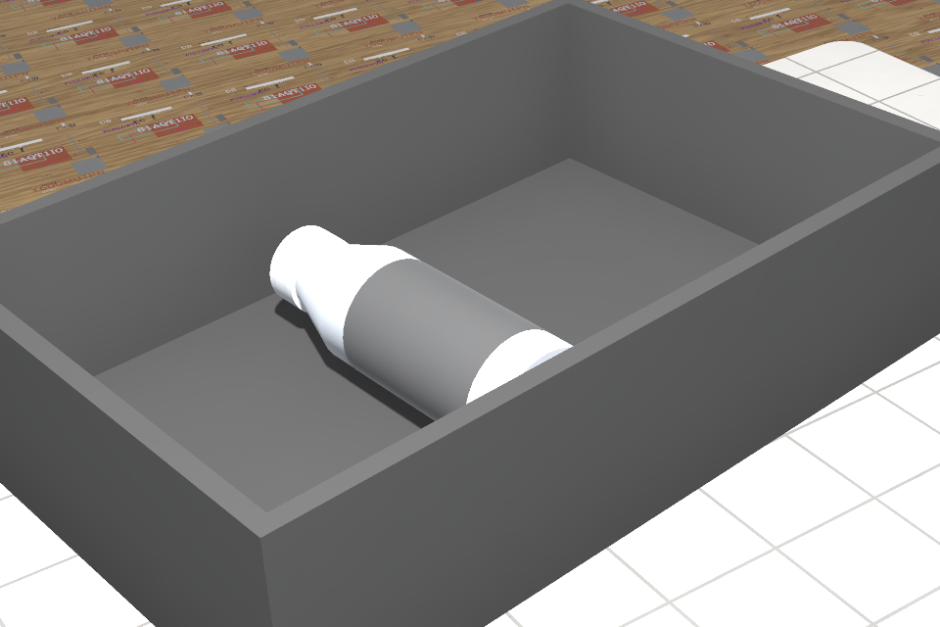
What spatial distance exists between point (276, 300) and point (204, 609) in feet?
0.667

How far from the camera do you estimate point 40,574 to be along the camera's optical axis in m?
0.523

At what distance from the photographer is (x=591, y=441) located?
1.626 feet

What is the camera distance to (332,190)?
25.70 inches

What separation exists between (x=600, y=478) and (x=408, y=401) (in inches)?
3.43

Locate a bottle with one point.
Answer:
[406,320]

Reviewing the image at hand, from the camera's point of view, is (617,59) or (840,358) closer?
(840,358)

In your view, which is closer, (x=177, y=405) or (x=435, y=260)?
(x=177, y=405)

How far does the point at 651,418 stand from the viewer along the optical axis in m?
0.512

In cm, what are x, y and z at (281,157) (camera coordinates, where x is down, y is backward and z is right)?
(-5.8, -62.9, -7.0)

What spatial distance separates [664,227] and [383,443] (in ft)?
0.579

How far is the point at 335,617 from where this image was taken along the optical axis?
0.448 meters

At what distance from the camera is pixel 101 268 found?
594mm

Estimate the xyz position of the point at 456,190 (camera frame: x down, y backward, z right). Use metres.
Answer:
(-0.051, -0.699, -0.005)

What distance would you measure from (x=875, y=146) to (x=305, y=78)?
6.668 feet

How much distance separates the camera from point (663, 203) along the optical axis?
2.301ft

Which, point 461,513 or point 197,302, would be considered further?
point 197,302

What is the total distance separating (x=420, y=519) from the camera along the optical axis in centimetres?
45.6
